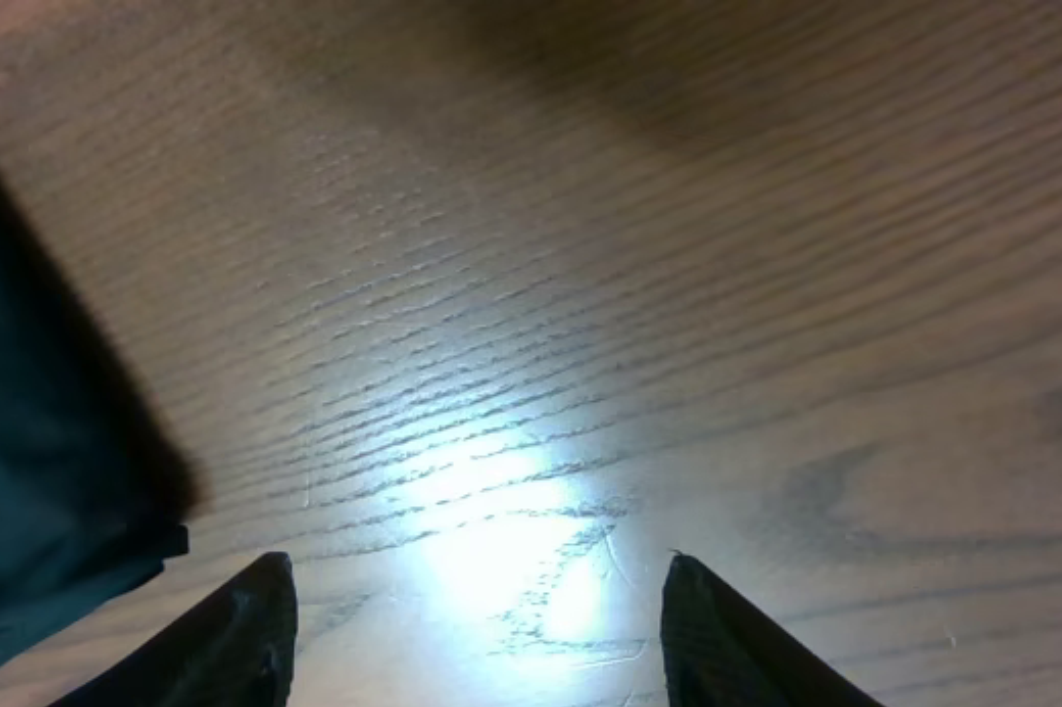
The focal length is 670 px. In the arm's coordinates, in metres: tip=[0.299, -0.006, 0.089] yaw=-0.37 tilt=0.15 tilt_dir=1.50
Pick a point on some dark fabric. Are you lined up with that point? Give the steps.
Dark fabric: pixel (3, 517)
Going straight down, the gripper lands at: (498, 389)
Error right in the picture ~ -0.146 m
Error up in the picture ~ -0.038 m
Picture right, in the arm's axes = (cos(yaw), sin(yaw)) = (cos(-0.37), sin(-0.37)) = (0.932, -0.362)
Picture up, in the arm's axes = (-sin(yaw), cos(yaw)) = (0.362, 0.932)
Move = error right * picture right + error up * picture up = -0.146 * (0.932, -0.362) + (-0.038) * (0.362, 0.932) = (-0.150, 0.017) m
Goal = tip + move = (0.299, -0.006) + (-0.150, 0.017) = (0.149, 0.011) m
Length of the move = sqrt((-0.150)**2 + 0.017**2) = 0.151 m
Lined up (within 0.02 m)? 0.151 >= 0.02, so no
